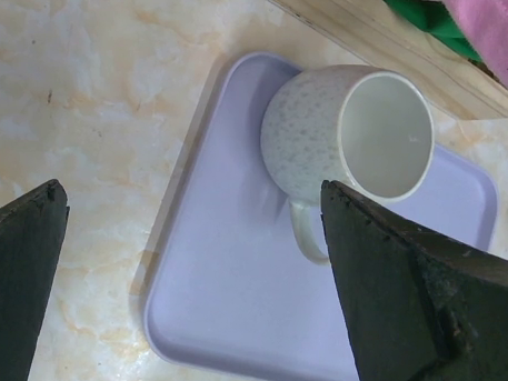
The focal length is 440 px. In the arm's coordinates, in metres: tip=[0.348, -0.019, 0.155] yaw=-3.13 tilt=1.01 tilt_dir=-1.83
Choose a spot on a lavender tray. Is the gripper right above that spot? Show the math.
Lavender tray: at (238, 304)
Where the gripper would land: (111, 183)
Error right in the picture ≈ 0.093 m
Error up in the picture ≈ -0.087 m
Picture right, in the arm's axes = (cos(yaw), sin(yaw)) = (cos(-3.13), sin(-3.13)) = (-1.000, -0.012)
Picture up, in the arm's axes = (-sin(yaw), cos(yaw)) = (0.012, -1.000)
Move = error right · picture right + error up · picture up = 0.093 · (-1.000, -0.012) + (-0.087) · (0.012, -1.000) = (-0.094, 0.086) m
Target = tip + move = (0.348, -0.019) + (-0.094, 0.086) = (0.254, 0.067) m
Length of the move = √((-0.094)² + 0.086²) = 0.127 m
Lined up (within 0.02 m)? 0.127 ≥ 0.02, so no
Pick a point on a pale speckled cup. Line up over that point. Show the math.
Pale speckled cup: at (352, 124)
Where the gripper would land: (111, 183)
Error right in the picture ≈ 0.167 m
Error up in the picture ≈ 0.041 m
Picture right, in the arm's axes = (cos(yaw), sin(yaw)) = (cos(-3.13), sin(-3.13)) = (-1.000, -0.012)
Picture up, in the arm's axes = (-sin(yaw), cos(yaw)) = (0.012, -1.000)
Move = error right · picture right + error up · picture up = 0.167 · (-1.000, -0.012) + 0.041 · (0.012, -1.000) = (-0.167, -0.043) m
Target = tip + move = (0.348, -0.019) + (-0.167, -0.043) = (0.181, -0.062) m
Length of the move = √((-0.167)² + (-0.043)²) = 0.172 m
Already lined up (within 0.02 m)? 0.172 ≥ 0.02, so no
